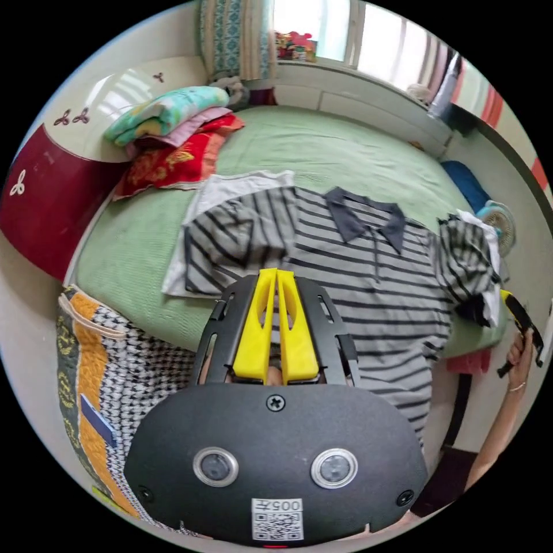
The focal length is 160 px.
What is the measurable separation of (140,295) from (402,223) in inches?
32.38

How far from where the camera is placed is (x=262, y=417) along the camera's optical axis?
0.139 feet

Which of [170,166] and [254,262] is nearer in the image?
[254,262]

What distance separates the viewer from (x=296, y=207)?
41.6 centimetres

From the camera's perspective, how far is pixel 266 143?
60.4cm

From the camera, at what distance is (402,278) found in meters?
0.376

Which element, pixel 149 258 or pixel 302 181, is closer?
pixel 149 258

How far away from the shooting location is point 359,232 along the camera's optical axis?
411 mm

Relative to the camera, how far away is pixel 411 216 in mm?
460

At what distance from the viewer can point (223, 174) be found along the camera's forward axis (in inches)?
19.70

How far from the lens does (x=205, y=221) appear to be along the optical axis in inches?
14.53

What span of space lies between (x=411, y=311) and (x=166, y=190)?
2.951 ft

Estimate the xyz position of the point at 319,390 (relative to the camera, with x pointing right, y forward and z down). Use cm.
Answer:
(1.5, 5.0, 4.0)

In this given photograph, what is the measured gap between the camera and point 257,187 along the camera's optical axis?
0.456 metres

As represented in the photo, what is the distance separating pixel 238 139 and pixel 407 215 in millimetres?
859

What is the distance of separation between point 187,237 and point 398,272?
57.0cm

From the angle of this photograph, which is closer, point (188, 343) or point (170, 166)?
point (188, 343)

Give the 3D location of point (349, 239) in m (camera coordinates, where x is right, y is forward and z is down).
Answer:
(0.191, 0.405, -0.112)

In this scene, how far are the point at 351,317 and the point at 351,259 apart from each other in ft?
0.482

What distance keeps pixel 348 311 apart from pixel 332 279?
8.6cm

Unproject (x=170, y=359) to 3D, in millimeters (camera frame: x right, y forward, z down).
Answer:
(-373, 446, 270)
